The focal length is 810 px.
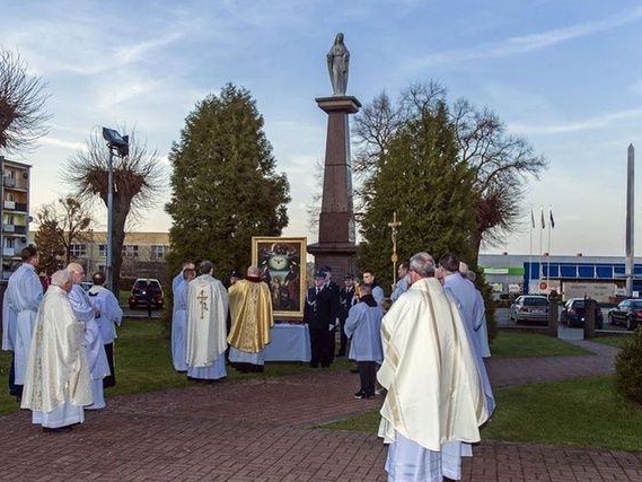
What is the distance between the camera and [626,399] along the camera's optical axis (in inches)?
442

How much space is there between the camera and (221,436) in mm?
8708

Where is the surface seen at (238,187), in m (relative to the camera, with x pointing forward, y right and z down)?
(23.17, -2.36, -1.52)

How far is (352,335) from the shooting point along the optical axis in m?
12.0

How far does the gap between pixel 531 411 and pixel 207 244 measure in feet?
46.1

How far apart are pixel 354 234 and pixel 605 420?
33.5ft

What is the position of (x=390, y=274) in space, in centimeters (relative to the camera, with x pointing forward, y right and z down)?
(2071, 177, 86)

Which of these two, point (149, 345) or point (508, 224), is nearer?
point (149, 345)

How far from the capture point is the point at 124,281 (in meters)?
63.0

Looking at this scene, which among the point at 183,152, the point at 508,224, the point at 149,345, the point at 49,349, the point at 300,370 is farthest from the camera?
the point at 508,224

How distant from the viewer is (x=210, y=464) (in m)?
7.41

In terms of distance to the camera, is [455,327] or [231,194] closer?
[455,327]

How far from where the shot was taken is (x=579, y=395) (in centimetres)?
1204

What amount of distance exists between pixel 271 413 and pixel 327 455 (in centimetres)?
256

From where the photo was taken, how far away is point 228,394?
12.1 meters

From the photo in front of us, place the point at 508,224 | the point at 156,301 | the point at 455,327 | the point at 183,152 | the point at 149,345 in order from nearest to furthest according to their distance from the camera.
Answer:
the point at 455,327
the point at 149,345
the point at 183,152
the point at 156,301
the point at 508,224

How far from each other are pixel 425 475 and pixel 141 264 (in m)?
71.9

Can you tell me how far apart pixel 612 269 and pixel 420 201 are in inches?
2514

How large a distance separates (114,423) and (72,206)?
4916 centimetres

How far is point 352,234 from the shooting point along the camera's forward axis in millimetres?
19358

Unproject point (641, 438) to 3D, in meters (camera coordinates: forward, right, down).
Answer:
(8.98, 3.48, 2.15)

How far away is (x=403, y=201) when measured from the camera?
68.0 feet

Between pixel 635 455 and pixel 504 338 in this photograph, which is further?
pixel 504 338
